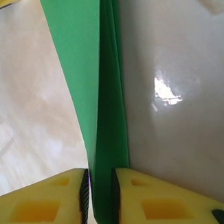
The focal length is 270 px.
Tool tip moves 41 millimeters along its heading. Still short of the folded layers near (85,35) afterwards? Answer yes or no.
No.
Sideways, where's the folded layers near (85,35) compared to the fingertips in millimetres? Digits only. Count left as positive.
5
